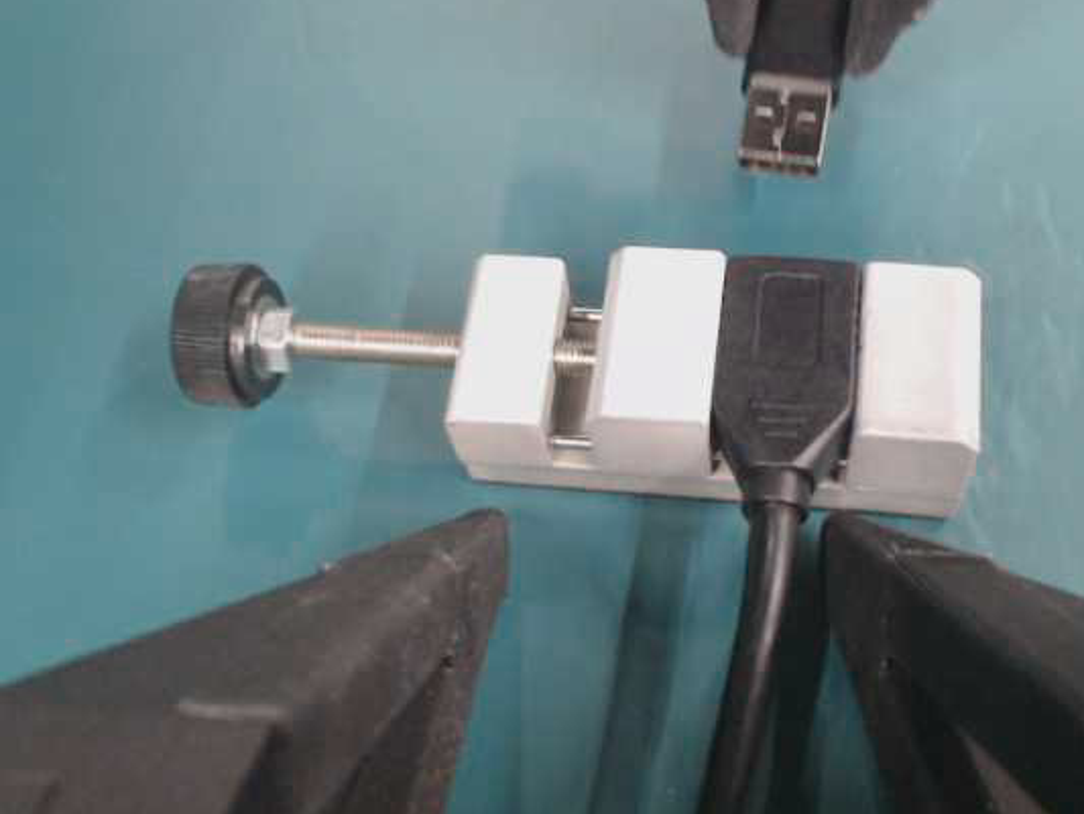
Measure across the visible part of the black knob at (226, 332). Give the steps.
Physical size ~ 1.8 cm
Endpoints: (221, 403), (232, 266)
Size in the image = sqrt((232 - 221)**2 + (403 - 266)**2) = 137 px
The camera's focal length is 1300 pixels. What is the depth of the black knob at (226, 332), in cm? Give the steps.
Distance = focal length * physical size / size in the image = 1300 * 1.8 / 137 = 17.1 cm
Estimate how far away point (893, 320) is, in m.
0.164
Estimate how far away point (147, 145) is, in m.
0.214
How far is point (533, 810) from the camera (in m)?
0.163
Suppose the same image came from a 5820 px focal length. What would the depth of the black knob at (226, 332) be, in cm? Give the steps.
Distance = focal length * physical size / size in the image = 5820 * 1.8 / 137 = 76.5 cm
